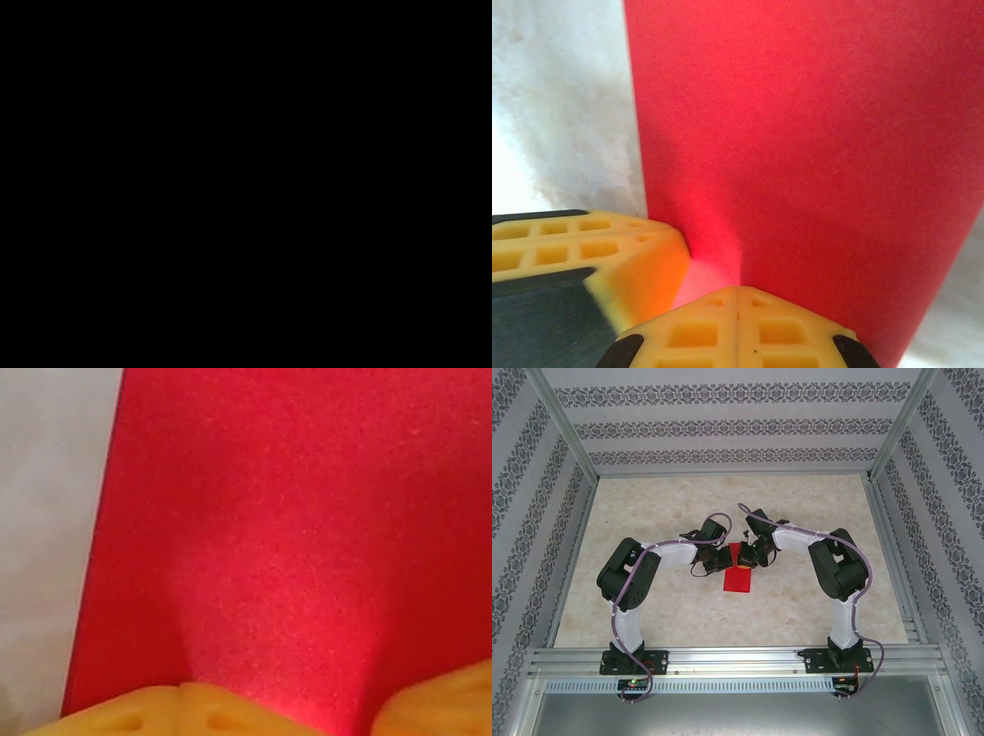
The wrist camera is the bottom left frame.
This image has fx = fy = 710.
Estimate the real-world distance between the spot at pixel [324, 379] and the spot at pixel [385, 445]. Reply in plain English. Around 15 mm, point to point.
For this photo, is the spot at pixel [85, 393] or the spot at pixel [385, 445] closer to the camera? Reply in plain English. The spot at pixel [85, 393], it seems.
What is the depth value of the spot at pixel [324, 379]? Reply in plain English. Looks like 86 mm.
Please report the distance between the lens and the spot at pixel [371, 491]. Reply in plain English. It's 98 mm away.
I'd like the distance from the camera to the spot at pixel [174, 536]. Reply in plain English. Somewhere near 83 mm.
More than 200 mm between the camera and the spot at pixel [321, 522]? No
What is the Euclidean distance between the spot at pixel [85, 393] and the spot at pixel [351, 563]? Reply in plain English. My estimate is 48 mm.
Estimate the camera's range to the spot at pixel [351, 563]. Reply in plain English. 101 mm.
